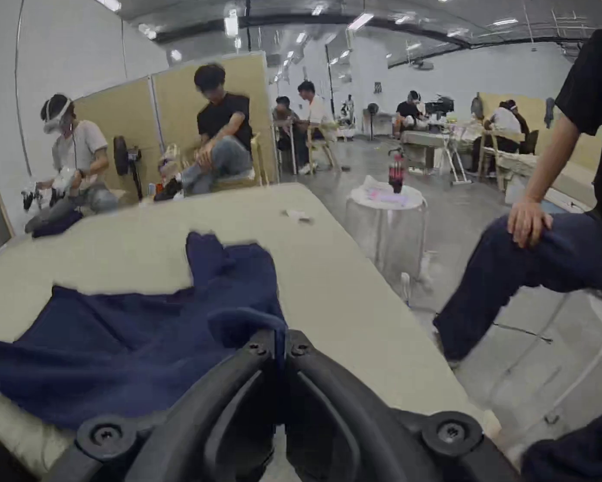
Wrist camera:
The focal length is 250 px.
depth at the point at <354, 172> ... 3.3 m
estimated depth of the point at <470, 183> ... 2.6 m
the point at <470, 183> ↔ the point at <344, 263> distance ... 3.1 m
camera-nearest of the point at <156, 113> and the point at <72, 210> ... the point at <72, 210>
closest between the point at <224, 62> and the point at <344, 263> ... the point at <344, 263>
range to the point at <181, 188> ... 1.4 m
